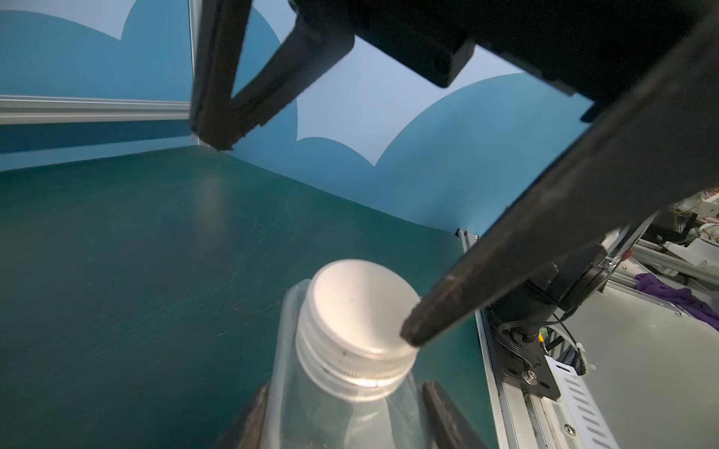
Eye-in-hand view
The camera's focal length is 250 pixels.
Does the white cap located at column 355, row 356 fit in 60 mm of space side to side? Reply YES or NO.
YES
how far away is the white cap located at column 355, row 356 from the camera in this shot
About 2.6 in
